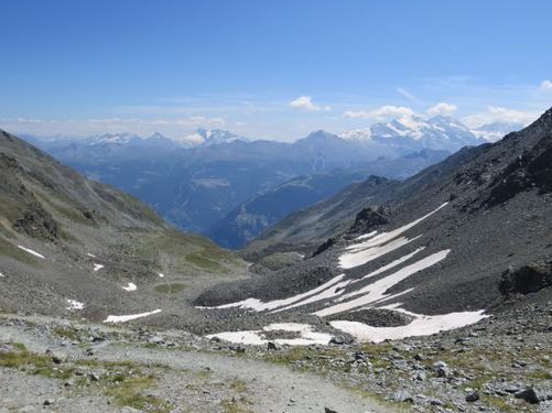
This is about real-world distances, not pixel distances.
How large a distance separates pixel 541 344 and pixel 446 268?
35721 millimetres

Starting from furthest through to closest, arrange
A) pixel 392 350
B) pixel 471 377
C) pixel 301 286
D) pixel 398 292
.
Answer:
1. pixel 301 286
2. pixel 398 292
3. pixel 392 350
4. pixel 471 377

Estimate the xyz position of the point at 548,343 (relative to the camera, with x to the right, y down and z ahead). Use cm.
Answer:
(1481, 743, 2688)

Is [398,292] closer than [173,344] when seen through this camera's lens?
No

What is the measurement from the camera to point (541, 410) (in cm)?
1942

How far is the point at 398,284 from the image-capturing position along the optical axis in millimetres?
62853

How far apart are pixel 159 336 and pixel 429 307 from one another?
27.9 metres

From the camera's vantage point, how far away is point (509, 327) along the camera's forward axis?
31.9m

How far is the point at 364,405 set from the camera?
2036cm

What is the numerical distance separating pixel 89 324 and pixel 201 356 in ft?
45.5

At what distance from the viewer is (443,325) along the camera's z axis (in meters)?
42.6

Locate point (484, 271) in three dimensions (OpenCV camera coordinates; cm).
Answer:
(2211, 688, 5165)

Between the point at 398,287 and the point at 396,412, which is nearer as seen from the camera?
the point at 396,412

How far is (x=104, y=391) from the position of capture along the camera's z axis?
2037 cm

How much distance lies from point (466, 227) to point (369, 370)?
187 ft

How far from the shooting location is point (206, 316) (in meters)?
70.6

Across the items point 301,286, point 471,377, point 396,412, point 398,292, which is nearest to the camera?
point 396,412

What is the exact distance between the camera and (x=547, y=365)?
23745 millimetres

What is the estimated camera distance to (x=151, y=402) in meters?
19.4

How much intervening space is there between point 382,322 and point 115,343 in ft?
87.6

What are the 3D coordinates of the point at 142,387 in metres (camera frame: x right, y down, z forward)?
(-6.08, 8.20, 21.23)

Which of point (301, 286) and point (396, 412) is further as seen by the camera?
point (301, 286)

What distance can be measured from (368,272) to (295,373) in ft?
173
